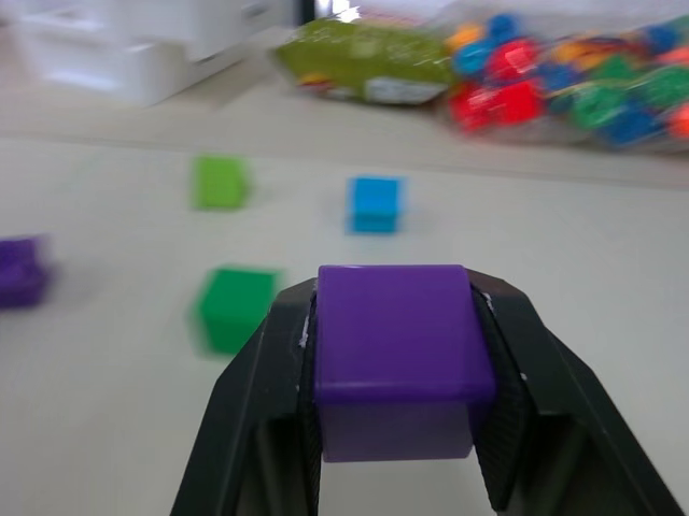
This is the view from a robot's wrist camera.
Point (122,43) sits 0.370 metres from the camera.
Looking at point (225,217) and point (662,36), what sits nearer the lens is point (225,217).
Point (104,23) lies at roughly 0.364 metres from the camera.
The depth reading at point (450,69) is 0.352 metres.
